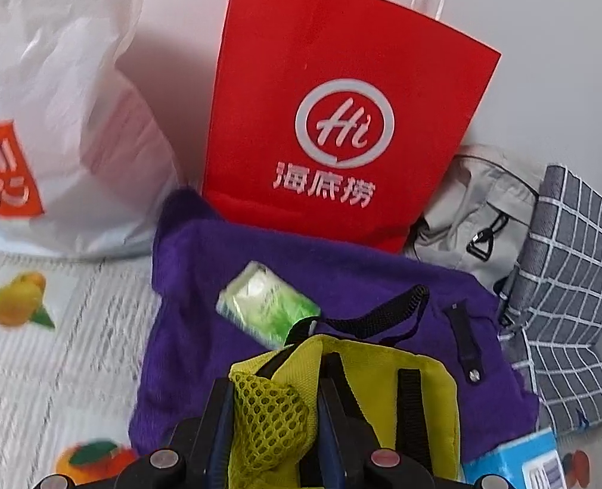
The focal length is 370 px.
sensor-to-tissue pack near <267, 302> distance: 0.31m
point <226, 181>/the red paper bag near <338, 120> farther from lens: Point <226, 181>
point <6, 464> distance to camera: 0.16m
distance camera to point <23, 177>: 0.21m
the purple towel near <194, 348> depth (from camera): 0.26m
measured depth of point <46, 41>: 0.16m
Euclidean distance the tissue pack near <267, 302> to the red paper bag near <338, 120>: 0.17m
shallower of point <303, 445> and point <306, 354>: Point <303, 445>
